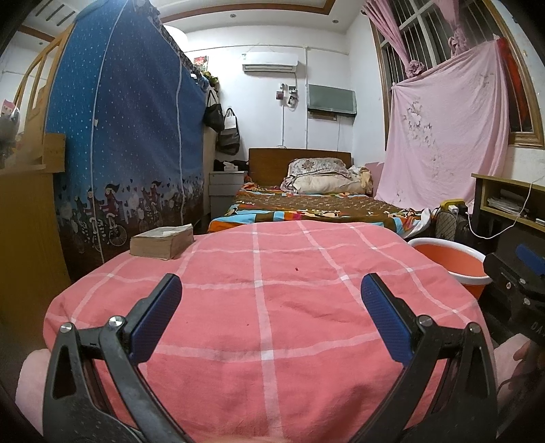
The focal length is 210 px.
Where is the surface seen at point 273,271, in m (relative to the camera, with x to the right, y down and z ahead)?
(0.006, 0.068, 0.261)

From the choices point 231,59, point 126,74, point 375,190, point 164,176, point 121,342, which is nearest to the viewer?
point 121,342

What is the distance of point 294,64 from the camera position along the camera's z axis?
2.30m

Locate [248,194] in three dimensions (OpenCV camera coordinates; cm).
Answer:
(-18.6, -21.3, 192.8)

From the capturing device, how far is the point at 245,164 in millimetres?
2622

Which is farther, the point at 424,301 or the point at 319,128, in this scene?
the point at 319,128

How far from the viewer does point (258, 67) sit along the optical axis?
2.36 metres

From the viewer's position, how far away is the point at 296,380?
0.370 ft

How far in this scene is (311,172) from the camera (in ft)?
7.46

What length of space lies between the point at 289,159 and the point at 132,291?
2.61 metres

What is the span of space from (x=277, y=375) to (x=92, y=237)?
0.84 m

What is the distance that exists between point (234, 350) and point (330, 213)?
1079 mm

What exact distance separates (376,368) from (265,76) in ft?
10.33

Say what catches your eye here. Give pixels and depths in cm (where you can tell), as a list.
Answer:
- thick worn book (162, 240): 31.1 cm
- pink checked cloth (273, 307): 19.4 cm
- blue fabric wardrobe (119, 153): 68.5 cm
- bin (453, 262)
- bed (307, 204)

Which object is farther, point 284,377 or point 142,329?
point 284,377

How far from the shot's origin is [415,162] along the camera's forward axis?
138.1 centimetres

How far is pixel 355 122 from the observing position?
8.445 feet

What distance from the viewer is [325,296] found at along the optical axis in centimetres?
20.6
